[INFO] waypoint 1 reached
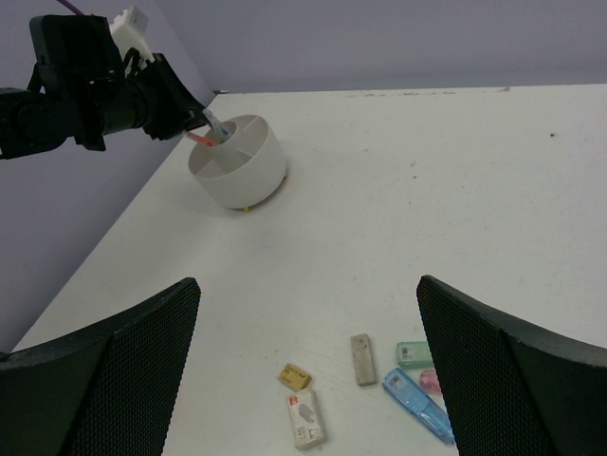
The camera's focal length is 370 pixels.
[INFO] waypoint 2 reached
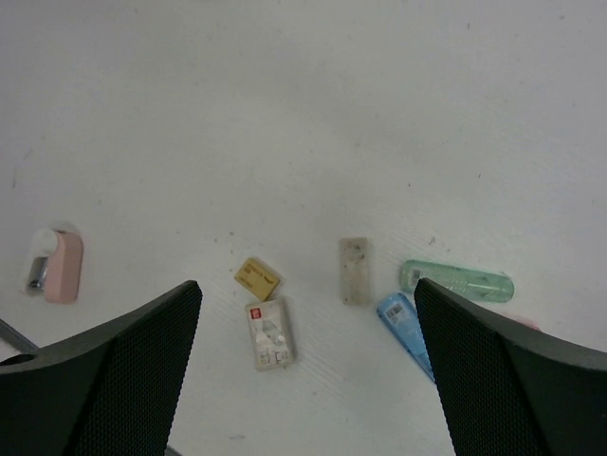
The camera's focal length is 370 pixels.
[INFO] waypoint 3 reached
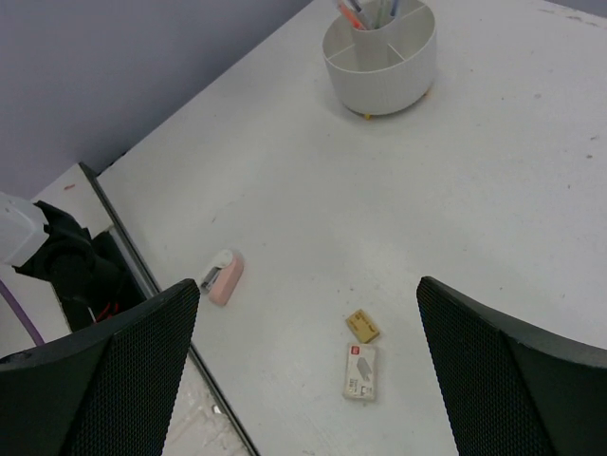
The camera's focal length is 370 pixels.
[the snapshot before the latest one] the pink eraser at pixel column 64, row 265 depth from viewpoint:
13 inches
